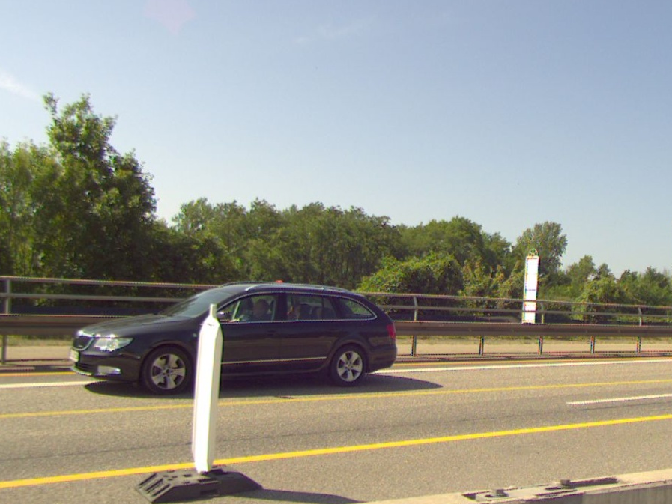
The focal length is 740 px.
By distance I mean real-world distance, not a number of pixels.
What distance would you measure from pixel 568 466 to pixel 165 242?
14.6m

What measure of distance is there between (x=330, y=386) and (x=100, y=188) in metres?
9.32

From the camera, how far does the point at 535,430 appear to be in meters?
7.91

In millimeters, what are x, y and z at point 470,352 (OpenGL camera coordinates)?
(3181, -2260, -17006)

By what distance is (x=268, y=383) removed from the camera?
36.6ft

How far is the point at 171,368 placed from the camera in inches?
403

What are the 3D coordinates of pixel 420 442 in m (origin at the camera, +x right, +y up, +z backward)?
(0.86, -1.84, -7.27)

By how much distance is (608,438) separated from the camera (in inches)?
305

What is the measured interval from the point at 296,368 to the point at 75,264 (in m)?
8.68

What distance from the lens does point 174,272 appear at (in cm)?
1874

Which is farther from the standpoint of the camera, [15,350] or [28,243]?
[28,243]

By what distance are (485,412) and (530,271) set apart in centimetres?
1494

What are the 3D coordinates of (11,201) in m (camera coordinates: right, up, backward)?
(-6.84, 0.98, -16.82)

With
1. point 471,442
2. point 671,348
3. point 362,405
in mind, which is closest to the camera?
point 471,442

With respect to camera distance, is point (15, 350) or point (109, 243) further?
point (109, 243)

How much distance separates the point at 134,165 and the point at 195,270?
9.25 feet

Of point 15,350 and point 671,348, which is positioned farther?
point 671,348

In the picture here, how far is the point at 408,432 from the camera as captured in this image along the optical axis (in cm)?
771

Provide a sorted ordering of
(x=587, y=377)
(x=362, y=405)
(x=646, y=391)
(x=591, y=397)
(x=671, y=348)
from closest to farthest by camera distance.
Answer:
(x=362, y=405) < (x=591, y=397) < (x=646, y=391) < (x=587, y=377) < (x=671, y=348)

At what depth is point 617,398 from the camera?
35.0 feet

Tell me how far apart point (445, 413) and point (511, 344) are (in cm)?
1082

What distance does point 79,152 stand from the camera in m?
18.1

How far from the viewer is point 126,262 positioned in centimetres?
1793
